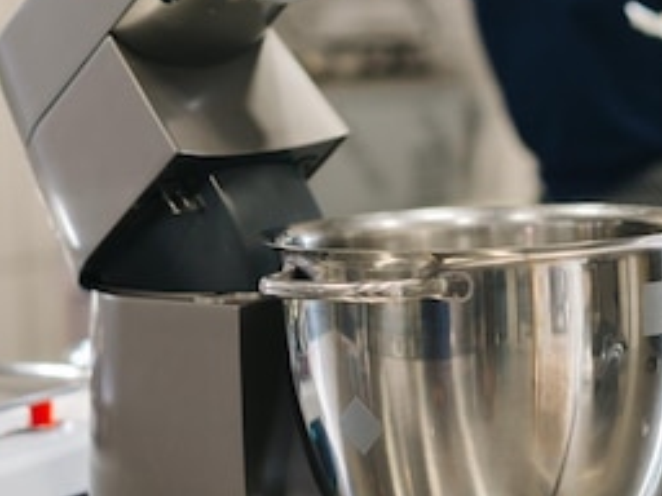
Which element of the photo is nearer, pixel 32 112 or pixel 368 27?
pixel 32 112

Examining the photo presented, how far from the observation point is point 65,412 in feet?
4.06

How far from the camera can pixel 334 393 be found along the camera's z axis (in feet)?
3.01

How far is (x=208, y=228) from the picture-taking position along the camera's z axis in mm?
1036

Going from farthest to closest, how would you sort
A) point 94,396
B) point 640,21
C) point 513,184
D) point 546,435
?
point 513,184 → point 640,21 → point 94,396 → point 546,435

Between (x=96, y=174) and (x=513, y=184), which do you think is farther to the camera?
(x=513, y=184)

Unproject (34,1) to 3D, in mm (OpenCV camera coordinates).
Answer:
(-161, -135, 1058)

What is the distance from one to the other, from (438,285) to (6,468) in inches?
14.2

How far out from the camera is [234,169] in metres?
1.05

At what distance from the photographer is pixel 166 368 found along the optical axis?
3.35 ft

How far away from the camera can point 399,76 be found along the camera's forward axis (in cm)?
370

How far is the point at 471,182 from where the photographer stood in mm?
3650

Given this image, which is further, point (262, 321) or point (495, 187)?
point (495, 187)

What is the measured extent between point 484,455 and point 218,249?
0.21m

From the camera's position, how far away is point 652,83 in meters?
2.50

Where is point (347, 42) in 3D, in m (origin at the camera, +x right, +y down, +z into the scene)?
(0.03, -0.40, 3.74)

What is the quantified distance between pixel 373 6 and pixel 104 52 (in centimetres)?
290

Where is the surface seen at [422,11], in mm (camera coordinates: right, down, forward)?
(180, -465, 3761)

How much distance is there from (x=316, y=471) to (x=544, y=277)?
0.16 meters

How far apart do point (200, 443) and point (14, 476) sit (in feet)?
0.53

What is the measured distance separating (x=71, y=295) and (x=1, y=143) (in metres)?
0.32

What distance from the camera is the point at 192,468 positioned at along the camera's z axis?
40.0 inches

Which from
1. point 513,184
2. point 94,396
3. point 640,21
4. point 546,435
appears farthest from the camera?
point 513,184
